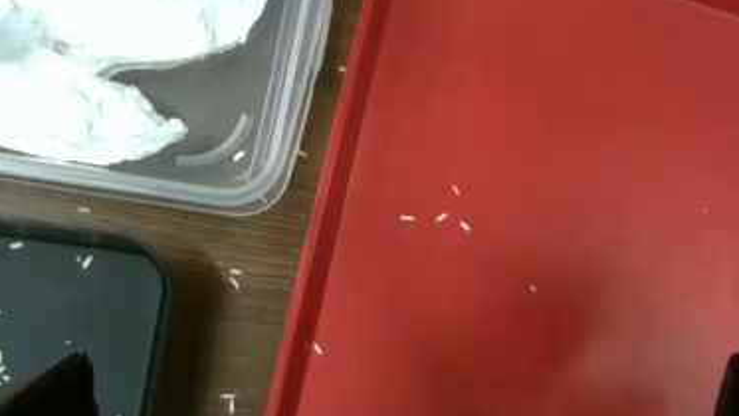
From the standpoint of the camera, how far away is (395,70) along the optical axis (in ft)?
1.068

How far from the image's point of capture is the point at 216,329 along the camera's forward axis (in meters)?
0.312

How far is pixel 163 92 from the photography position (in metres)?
0.304

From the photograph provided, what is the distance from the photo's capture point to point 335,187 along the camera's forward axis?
31.4cm

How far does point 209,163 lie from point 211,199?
0.017 metres

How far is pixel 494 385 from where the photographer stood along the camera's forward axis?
1.075ft

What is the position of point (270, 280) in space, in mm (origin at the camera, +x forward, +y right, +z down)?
(316, -47, 34)

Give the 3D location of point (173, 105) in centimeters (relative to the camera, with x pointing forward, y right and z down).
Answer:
(30.4, -9.1, -4.8)

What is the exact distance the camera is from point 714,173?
1.154 feet

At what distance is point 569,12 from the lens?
0.342 m

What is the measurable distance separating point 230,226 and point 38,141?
90mm

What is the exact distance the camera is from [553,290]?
33.4 cm

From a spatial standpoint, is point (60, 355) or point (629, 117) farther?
point (629, 117)

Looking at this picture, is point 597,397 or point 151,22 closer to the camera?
point 151,22

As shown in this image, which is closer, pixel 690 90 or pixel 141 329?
pixel 141 329

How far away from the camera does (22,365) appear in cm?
29.7

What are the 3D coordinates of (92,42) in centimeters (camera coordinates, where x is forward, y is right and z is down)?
(27.9, -11.9, -7.1)

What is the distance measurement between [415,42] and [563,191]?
0.364ft

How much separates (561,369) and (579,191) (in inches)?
3.68

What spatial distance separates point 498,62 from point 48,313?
24.7 cm

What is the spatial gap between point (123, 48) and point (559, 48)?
0.219m
